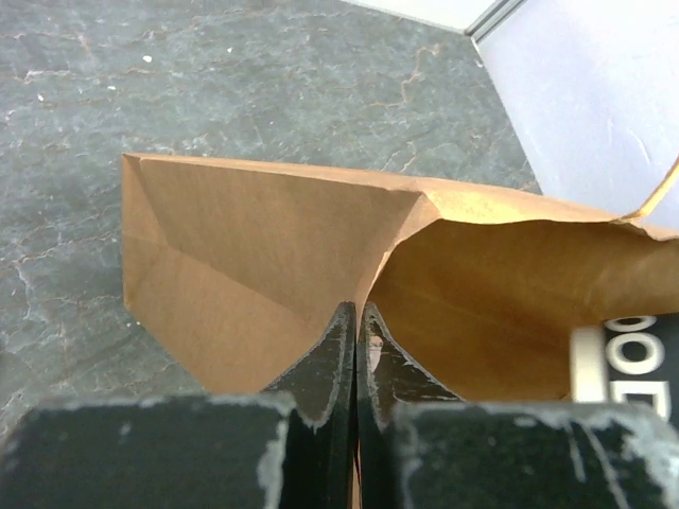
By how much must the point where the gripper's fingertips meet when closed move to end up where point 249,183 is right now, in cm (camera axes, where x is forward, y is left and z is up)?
(2.6, 3.9, 4.6)

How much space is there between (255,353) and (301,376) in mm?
121

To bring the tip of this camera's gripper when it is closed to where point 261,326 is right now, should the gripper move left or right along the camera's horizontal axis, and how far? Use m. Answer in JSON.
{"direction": "left", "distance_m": 0.038}

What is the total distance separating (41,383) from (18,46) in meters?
0.285

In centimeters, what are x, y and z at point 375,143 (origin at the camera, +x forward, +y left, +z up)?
(60.7, -4.8, 14.7)

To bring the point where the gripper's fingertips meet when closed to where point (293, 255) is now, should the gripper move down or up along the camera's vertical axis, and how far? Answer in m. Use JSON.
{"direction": "up", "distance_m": 0.019}

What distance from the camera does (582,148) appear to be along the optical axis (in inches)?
30.88

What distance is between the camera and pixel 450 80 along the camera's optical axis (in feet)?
2.538

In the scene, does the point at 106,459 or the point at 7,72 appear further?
the point at 7,72

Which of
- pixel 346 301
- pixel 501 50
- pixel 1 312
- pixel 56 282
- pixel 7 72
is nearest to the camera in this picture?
pixel 346 301

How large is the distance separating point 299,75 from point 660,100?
0.560 metres

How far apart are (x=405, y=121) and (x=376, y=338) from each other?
1.964 feet

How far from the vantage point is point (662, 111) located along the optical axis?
0.683 m

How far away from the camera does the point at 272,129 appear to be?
51.8cm

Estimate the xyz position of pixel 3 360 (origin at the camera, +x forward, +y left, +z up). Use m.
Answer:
(0.319, 0.227, -0.072)

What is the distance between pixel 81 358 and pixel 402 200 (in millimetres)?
316

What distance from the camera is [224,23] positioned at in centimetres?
53.7

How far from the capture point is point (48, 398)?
0.324 meters

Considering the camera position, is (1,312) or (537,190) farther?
(537,190)

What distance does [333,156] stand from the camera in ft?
1.827

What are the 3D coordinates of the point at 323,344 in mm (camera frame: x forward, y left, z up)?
(107, 4, -21)

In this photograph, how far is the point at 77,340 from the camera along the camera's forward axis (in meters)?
0.346

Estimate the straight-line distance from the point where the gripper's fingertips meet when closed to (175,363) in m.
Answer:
0.274

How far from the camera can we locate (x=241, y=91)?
51.4 centimetres

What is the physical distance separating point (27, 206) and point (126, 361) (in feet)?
0.462

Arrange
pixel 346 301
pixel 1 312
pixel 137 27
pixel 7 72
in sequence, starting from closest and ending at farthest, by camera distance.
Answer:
pixel 346 301 < pixel 1 312 < pixel 7 72 < pixel 137 27

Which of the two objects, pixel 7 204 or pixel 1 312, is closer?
pixel 1 312
